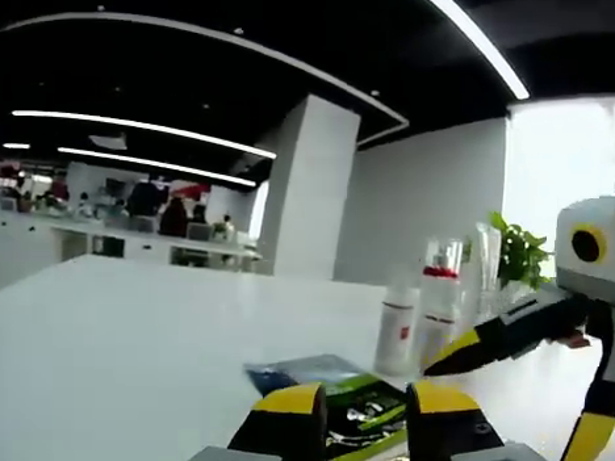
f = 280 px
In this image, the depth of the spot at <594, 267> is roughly 9.5 cm.
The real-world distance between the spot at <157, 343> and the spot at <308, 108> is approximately 296.2 cm.
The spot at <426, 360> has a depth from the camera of 23.3 cm.
